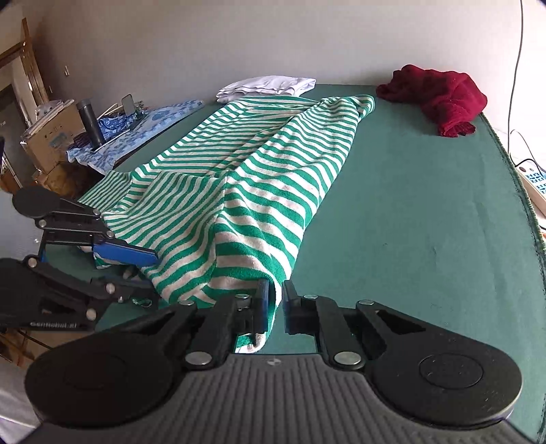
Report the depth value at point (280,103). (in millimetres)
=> roughly 542 mm
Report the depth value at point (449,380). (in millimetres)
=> roughly 40 mm
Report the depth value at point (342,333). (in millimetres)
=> roughly 67 mm
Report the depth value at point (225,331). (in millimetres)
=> roughly 74 mm
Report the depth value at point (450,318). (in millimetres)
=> roughly 153 mm
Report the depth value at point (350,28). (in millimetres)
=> roughly 520 mm
